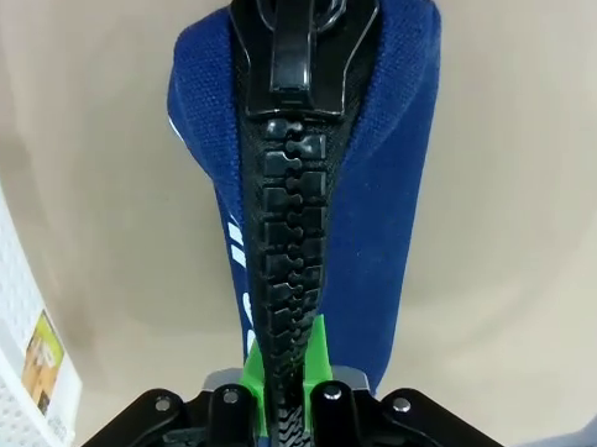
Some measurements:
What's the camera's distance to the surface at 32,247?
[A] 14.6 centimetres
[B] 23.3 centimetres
[B] 23.3 centimetres
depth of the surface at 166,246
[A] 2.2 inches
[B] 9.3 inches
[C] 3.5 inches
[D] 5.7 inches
[B] 9.3 inches
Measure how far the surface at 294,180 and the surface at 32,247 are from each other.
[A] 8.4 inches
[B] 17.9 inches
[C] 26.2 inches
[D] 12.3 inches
[A] 8.4 inches
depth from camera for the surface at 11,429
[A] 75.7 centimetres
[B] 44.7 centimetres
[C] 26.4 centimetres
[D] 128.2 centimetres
[C] 26.4 centimetres
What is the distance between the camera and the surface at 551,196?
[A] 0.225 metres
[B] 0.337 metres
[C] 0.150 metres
[A] 0.225 metres
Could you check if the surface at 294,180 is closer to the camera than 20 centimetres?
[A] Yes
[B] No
[A] Yes
